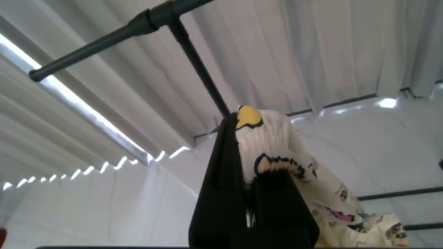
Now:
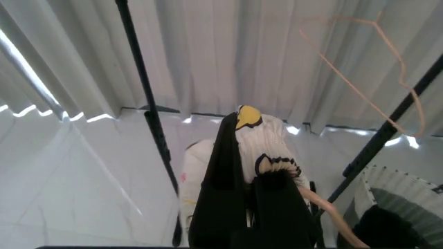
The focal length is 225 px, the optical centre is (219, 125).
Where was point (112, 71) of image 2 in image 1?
[177, 106]
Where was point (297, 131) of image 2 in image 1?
[395, 101]
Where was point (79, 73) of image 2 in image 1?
[151, 118]
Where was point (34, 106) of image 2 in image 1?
[125, 157]
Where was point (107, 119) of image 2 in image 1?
[186, 151]
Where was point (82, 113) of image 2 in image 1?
[163, 151]
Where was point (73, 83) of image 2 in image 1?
[148, 128]
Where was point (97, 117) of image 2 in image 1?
[177, 151]
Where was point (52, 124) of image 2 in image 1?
[142, 170]
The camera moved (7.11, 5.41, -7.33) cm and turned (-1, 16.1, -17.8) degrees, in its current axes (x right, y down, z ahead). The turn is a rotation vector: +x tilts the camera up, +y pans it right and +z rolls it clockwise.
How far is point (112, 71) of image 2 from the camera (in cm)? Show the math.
In image 1: (177, 106)
Lens distortion: small
With the camera's turn undone = (177, 106) rotated by (1, -16.1, 17.8) degrees = (117, 77)
Shift in y = 77 - 71 = 6 px, too small to triangulate
Depth ≈ 149.2 cm
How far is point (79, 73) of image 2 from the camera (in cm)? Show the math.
In image 1: (151, 118)
Lens distortion: small
With the camera's turn undone = (151, 118) rotated by (1, -16.1, 17.8) degrees = (82, 79)
Shift in y = 79 - 73 = 6 px, too small to triangulate
Depth ≈ 143.5 cm
